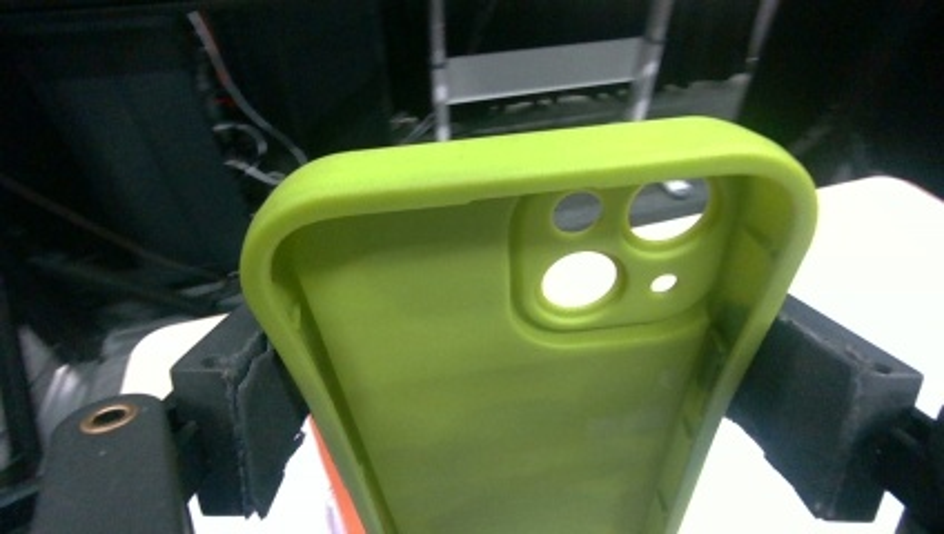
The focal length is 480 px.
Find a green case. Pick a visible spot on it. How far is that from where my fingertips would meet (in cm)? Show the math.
Where the fingertips would meet: at (516, 294), depth ≈ 11.2 cm
Green case: at (515, 410), depth ≈ 8.9 cm
Forward = object depth - fingertip depth = 8.9 - 11.2 = -2.3 cm
Right of the fingertips ≈ -0.2 cm
Down from the fingertips ≈ 2.0 cm
Distance = sqrt(forward^2 + right^2 + down^2) = sqrt((-2.3)^2 + (-0.2)^2 + 2.0^2) = 3.1 cm
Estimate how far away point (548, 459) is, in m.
0.10
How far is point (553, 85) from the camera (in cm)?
170.8
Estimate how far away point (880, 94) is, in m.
1.28
